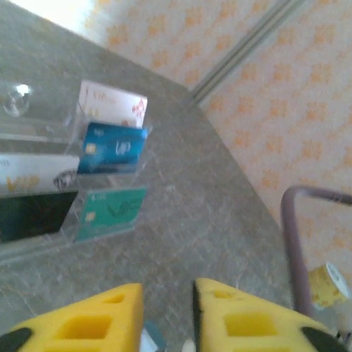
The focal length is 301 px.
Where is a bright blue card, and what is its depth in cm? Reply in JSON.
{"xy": [113, 147], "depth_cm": 30.8}
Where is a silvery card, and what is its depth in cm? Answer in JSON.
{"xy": [17, 170], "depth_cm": 22.1}
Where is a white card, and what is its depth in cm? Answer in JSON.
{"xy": [113, 103], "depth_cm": 30.4}
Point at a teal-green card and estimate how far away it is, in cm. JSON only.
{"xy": [111, 211], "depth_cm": 31.8}
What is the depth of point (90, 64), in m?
0.555
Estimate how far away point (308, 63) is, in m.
0.741
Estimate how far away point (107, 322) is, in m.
0.071
